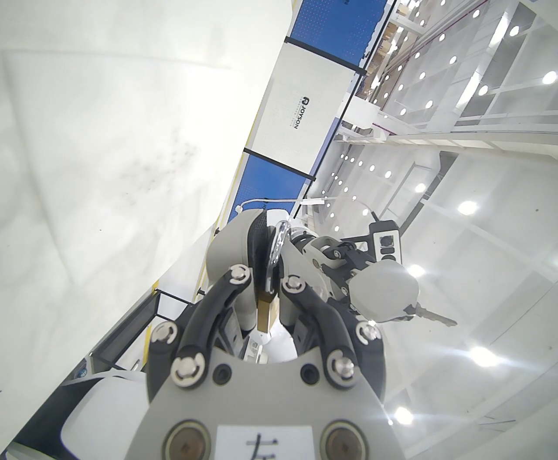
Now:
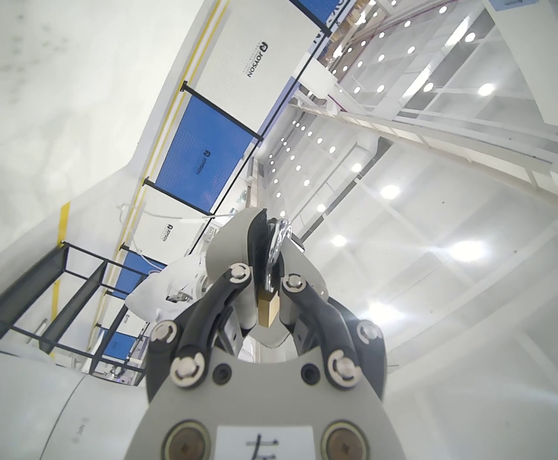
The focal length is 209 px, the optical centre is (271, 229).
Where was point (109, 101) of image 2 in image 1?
[210, 179]
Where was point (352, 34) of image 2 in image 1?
[386, 63]
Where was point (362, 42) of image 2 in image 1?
[399, 67]
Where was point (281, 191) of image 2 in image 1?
[339, 224]
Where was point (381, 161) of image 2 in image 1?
[448, 176]
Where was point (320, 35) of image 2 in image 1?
[356, 75]
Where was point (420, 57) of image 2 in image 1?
[464, 64]
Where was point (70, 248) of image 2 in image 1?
[161, 294]
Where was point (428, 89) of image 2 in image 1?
[484, 92]
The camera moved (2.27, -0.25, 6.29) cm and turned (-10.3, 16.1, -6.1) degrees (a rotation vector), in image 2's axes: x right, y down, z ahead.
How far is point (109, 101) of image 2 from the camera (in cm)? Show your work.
Match in image 1: (210, 179)
Lens distortion: too large to triangulate
Depth by eye ~ 30.8 cm
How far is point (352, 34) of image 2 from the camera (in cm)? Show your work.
Match in image 1: (386, 63)
Lens distortion: too large to triangulate
Depth by eye ~ 1140.5 cm
